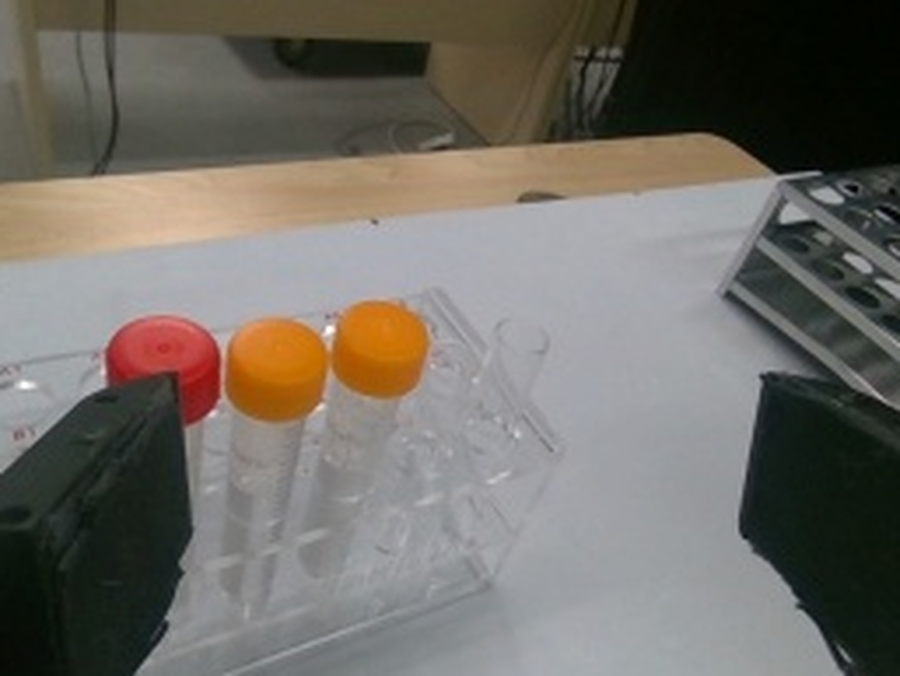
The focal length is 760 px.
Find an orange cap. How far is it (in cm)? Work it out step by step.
Pixel: (278, 352)
Endpoints: (276, 320), (276, 418)
Span in the image = 418 - 320 = 98 px
Real span: about 2.0 cm
Distance = focal length * real span / span in the image = 760 * 2.0 / 98 = 15.5 cm
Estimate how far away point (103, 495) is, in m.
0.070
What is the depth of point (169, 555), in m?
0.086
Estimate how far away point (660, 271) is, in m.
0.443
